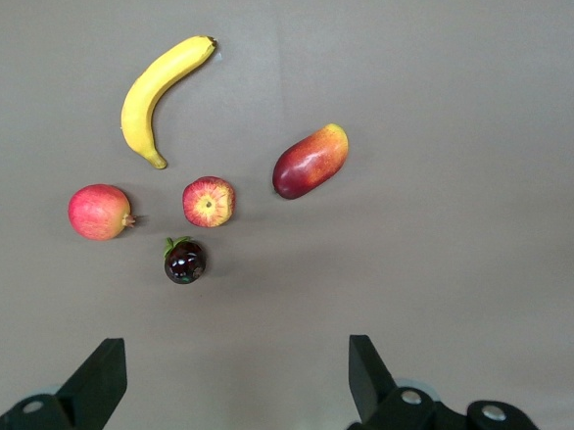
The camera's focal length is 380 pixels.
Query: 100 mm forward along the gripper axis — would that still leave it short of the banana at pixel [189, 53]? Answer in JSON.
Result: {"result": true}
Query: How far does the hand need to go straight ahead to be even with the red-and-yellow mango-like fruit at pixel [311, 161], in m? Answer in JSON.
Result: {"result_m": 0.339}
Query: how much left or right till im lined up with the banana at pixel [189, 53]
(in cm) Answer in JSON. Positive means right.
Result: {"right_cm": -8.5}
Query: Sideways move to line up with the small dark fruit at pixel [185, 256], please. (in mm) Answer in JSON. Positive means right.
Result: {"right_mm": -98}
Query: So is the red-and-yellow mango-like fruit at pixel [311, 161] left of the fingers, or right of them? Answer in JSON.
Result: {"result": "right"}
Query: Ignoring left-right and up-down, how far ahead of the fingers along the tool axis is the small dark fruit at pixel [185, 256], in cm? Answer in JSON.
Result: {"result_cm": 35.8}
